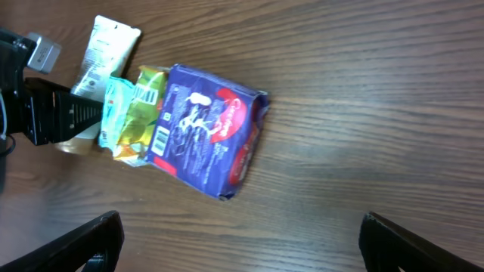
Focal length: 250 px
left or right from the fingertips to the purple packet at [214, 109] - left
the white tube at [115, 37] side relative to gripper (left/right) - left
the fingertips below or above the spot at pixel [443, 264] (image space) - above
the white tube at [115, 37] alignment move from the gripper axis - 0.191 m to the left; 0.052 m up
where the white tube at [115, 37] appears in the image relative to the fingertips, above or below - above
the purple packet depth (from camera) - 0.262 m
